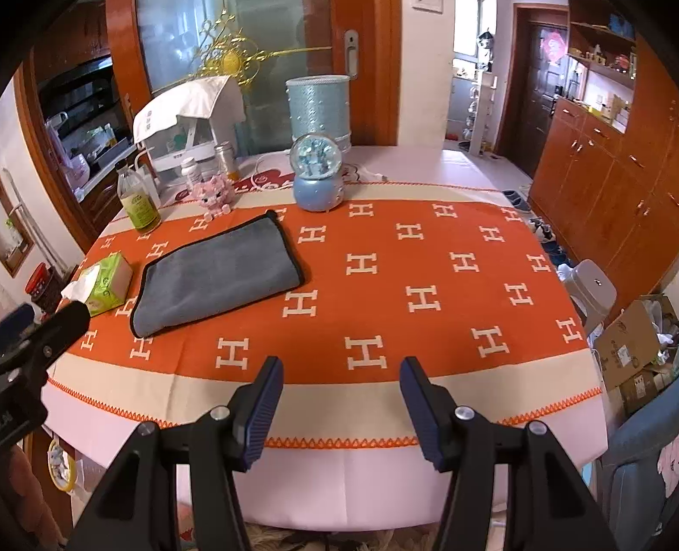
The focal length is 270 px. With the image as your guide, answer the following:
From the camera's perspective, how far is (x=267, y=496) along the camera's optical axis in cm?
19.9

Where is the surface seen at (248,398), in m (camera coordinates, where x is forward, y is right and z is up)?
(0.086, -0.034, -0.045)

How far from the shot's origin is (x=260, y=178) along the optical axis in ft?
2.094

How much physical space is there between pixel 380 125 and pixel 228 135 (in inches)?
17.80

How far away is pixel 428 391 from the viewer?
88 millimetres

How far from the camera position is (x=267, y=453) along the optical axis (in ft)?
0.764

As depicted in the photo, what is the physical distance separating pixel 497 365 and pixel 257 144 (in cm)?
89.9

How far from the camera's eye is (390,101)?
651 mm

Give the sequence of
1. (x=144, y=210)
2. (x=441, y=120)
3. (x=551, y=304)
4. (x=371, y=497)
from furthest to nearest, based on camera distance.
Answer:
(x=441, y=120), (x=144, y=210), (x=551, y=304), (x=371, y=497)

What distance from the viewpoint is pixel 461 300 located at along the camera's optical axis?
0.357m

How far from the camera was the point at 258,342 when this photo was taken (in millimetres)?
327

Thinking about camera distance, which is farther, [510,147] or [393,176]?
[510,147]

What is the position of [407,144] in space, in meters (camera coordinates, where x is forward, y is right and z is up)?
(0.758, 0.217, 0.424)

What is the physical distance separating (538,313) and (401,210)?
322 mm

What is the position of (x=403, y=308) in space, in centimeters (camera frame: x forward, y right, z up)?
(35.4, 8.8, -4.5)

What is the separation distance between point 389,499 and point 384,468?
3.8 centimetres

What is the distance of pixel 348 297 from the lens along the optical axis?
1.215 feet

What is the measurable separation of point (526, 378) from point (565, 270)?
1543 mm

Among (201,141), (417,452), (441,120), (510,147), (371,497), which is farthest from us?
(510,147)

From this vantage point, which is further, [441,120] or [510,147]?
[510,147]

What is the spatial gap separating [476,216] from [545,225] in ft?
5.346

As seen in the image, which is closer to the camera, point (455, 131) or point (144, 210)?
point (144, 210)

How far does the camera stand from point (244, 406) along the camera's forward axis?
3.20 inches
